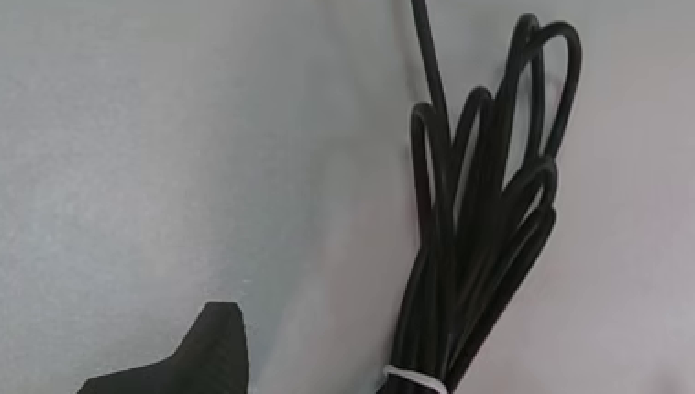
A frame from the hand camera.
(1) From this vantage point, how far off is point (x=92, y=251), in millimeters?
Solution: 169 millimeters
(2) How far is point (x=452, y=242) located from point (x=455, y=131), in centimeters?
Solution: 2.9 centimeters
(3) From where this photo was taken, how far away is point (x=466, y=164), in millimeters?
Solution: 183 millimeters
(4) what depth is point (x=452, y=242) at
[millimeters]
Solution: 170 millimeters
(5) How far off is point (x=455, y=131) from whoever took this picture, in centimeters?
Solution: 18.6 centimeters
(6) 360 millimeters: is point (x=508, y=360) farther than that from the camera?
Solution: nope
